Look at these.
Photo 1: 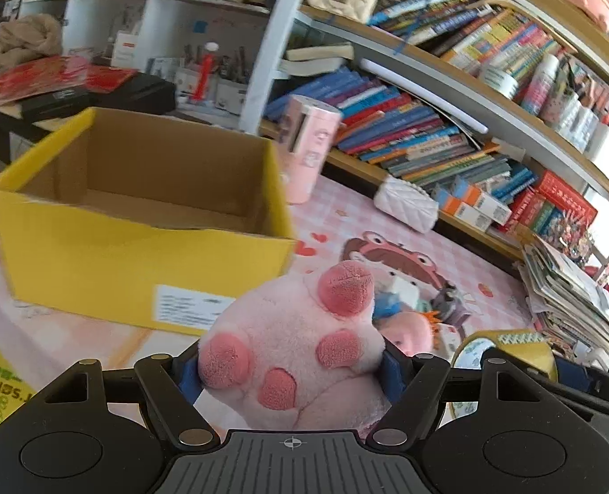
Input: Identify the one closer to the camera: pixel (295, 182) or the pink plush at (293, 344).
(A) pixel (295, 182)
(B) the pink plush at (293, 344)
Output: B
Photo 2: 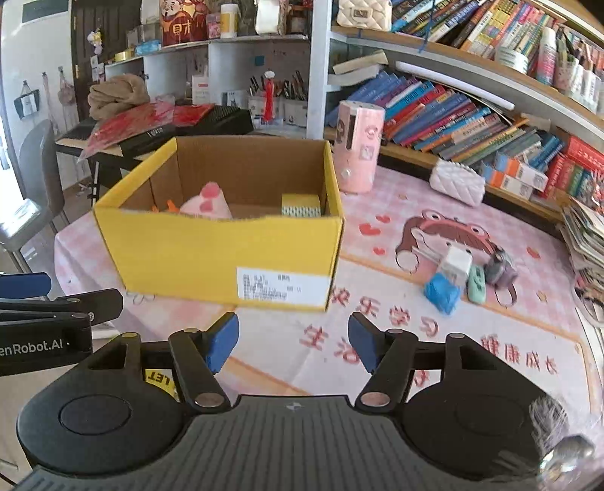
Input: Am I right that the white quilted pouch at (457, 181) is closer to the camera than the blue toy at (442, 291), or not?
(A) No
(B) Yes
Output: A
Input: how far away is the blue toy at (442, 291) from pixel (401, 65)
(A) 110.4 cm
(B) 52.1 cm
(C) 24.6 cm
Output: B
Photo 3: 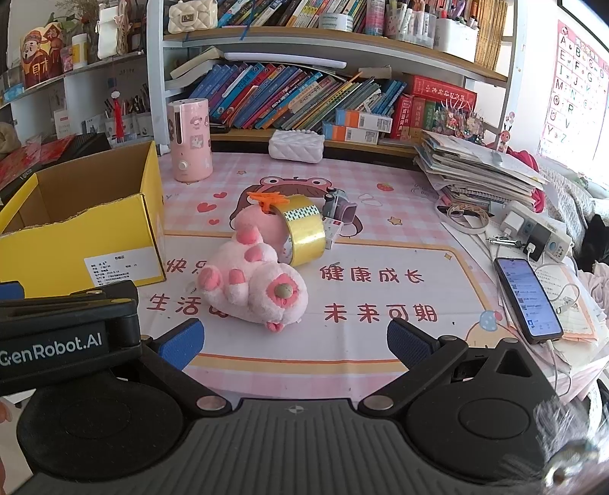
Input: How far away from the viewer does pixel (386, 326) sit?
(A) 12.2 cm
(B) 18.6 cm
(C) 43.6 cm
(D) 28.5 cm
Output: D
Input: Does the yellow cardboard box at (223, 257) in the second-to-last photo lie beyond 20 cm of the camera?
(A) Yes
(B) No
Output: A
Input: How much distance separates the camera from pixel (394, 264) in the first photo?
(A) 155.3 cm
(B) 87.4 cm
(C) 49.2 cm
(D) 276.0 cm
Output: C
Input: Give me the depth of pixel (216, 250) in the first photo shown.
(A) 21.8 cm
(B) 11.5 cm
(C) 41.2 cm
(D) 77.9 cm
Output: A
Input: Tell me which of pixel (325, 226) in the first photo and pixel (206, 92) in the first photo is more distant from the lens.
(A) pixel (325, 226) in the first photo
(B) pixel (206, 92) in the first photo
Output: B
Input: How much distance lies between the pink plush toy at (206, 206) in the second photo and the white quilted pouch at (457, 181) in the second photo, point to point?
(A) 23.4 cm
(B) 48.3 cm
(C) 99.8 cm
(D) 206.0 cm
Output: B
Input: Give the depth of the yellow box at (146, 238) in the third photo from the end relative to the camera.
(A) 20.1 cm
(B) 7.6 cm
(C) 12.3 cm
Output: A
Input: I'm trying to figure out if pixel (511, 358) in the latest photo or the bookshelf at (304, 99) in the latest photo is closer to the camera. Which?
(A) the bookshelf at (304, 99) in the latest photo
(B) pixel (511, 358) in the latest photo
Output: B
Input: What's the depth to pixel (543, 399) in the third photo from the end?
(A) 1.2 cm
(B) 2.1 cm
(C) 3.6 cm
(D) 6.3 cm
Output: D
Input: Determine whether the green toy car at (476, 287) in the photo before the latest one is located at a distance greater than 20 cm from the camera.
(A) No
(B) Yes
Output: B
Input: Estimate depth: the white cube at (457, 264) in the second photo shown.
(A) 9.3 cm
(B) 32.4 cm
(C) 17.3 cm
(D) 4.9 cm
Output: B
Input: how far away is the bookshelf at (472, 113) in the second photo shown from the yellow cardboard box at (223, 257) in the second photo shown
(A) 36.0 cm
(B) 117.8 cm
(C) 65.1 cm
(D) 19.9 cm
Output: C
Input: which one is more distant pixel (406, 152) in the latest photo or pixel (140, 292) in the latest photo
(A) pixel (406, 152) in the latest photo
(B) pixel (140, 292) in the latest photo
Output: A
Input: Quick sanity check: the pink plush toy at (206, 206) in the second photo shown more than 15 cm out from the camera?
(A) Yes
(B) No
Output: A
